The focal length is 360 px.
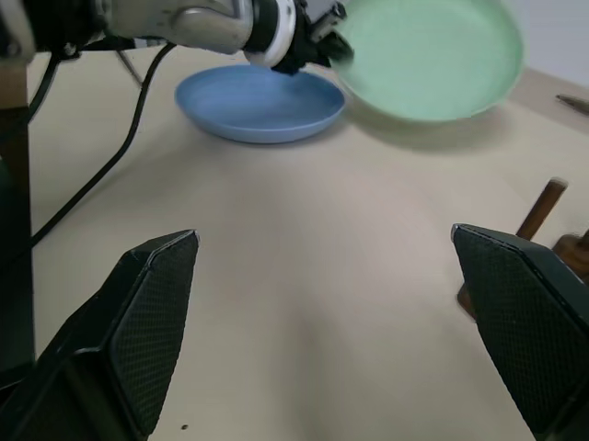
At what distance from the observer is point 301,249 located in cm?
25.4

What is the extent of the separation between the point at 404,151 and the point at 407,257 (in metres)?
0.157

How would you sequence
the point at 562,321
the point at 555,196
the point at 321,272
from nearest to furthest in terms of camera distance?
the point at 562,321 → the point at 555,196 → the point at 321,272

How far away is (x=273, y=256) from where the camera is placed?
9.74 inches

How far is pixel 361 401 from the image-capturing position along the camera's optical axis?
0.572 feet

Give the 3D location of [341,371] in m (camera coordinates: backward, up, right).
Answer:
(-0.186, -0.078, 0.027)

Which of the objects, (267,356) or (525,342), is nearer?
(525,342)

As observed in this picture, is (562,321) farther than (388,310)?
No

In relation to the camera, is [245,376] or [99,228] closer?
[245,376]

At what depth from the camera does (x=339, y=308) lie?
21.8 cm

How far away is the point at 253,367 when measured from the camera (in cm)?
18.5

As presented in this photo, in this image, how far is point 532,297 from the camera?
0.068 m

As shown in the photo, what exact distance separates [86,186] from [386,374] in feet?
0.834

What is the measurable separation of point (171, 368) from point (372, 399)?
0.128 meters

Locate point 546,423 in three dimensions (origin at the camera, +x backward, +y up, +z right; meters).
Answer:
(-0.064, -0.037, 0.046)

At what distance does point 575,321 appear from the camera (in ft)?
0.194

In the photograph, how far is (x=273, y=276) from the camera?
234 mm

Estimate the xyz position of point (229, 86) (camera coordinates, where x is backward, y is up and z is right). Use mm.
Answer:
(-441, 163, -73)

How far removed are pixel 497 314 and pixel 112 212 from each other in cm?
26.4

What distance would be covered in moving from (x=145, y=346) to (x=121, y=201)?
0.787 ft

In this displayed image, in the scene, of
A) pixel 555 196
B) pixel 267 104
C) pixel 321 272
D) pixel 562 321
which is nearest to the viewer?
pixel 562 321

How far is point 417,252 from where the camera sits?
262 millimetres
